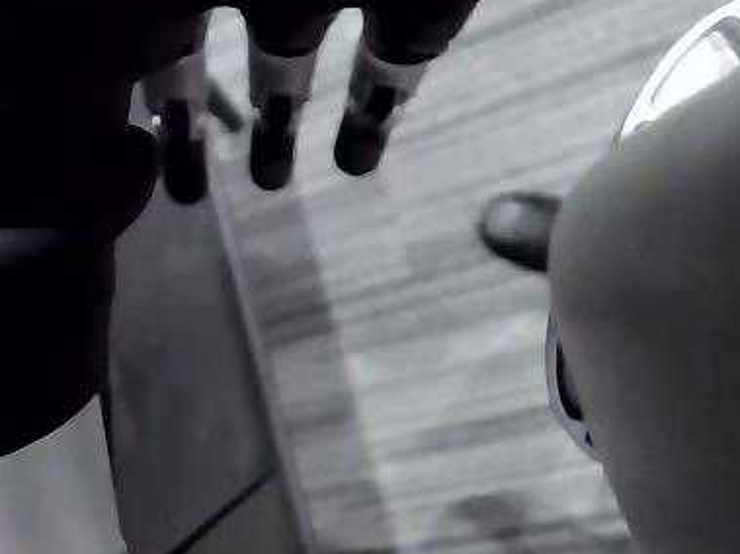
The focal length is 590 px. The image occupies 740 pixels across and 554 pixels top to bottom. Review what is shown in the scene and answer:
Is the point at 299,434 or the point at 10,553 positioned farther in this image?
the point at 299,434

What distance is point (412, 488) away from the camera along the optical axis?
0.605 metres

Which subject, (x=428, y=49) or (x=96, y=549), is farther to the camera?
(x=428, y=49)

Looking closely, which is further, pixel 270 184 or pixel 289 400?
pixel 289 400

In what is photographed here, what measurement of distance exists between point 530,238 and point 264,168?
416mm

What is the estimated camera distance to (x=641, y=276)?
16.1 centimetres

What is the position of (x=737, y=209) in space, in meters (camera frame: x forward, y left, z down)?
(0.136, -0.078, -0.015)

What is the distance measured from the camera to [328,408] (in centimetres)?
61.9

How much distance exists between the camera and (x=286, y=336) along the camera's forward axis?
627mm

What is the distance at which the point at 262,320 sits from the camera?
24.84 inches

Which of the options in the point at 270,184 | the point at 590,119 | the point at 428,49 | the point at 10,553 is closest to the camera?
the point at 10,553

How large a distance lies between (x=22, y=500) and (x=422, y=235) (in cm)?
54.1

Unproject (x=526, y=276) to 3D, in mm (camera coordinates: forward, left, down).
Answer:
(578, -145, -2)

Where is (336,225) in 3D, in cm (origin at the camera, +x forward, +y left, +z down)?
(61.2, 3.6, -5.4)

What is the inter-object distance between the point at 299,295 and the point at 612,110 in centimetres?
34.6

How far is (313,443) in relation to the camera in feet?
2.048

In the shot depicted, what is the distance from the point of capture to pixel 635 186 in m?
0.165

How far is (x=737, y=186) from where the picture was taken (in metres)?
0.136

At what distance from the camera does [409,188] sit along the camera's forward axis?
1.956 ft

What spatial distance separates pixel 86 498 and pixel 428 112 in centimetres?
55.8

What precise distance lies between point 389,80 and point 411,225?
45.1 cm

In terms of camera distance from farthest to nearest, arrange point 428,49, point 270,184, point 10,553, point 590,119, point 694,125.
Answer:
point 590,119 > point 270,184 > point 694,125 > point 428,49 > point 10,553

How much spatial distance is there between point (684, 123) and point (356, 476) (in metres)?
0.529
